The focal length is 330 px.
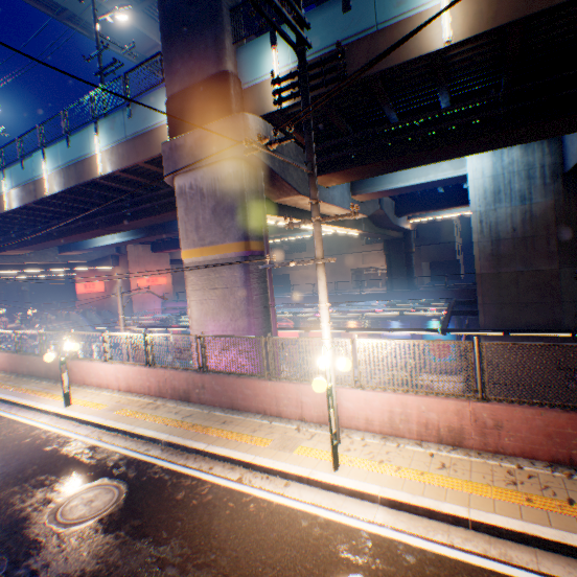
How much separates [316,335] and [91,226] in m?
21.8

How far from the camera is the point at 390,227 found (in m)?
30.3

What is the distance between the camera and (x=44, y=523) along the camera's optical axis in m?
6.27

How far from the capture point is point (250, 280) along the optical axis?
11480mm

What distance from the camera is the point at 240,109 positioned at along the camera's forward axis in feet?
37.5

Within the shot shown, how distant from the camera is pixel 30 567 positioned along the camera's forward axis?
5314mm

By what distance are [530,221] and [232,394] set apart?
14886mm

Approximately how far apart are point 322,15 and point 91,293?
153 feet

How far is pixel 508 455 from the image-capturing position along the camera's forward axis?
6581mm

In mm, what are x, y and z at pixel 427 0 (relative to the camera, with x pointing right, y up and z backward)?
(3588, 7479, -8453)

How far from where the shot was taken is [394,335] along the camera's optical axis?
30.3 metres

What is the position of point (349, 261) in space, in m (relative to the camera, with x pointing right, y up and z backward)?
(9.76, 4.36, -53.37)

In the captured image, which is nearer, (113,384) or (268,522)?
(268,522)

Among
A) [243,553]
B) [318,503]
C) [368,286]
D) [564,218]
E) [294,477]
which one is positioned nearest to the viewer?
[243,553]

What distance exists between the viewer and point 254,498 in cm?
642

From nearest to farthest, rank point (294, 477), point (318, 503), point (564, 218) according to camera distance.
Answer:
point (318, 503), point (294, 477), point (564, 218)

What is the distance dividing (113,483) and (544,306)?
57.3ft

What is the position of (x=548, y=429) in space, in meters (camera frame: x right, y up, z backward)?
(4.76, -2.57, -6.22)

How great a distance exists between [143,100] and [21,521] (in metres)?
14.6

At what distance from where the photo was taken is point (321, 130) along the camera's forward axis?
42.9 ft

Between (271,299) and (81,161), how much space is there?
1290cm
